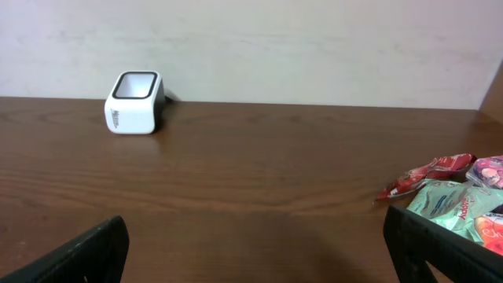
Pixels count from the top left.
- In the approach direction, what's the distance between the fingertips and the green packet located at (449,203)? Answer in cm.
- approx. 16.6cm
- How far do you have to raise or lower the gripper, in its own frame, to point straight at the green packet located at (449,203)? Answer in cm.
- down by 11.7cm
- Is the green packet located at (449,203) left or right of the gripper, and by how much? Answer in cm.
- right by 23.2cm
